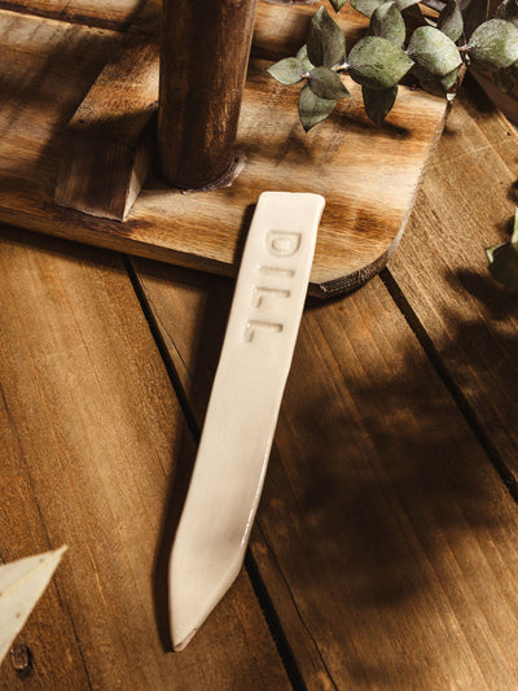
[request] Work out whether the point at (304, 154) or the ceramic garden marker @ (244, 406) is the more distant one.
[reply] I think the point at (304, 154).
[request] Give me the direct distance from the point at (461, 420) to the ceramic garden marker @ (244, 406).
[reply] It's about 6.8 centimeters.
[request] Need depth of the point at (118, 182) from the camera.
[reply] About 33.9 centimeters from the camera.
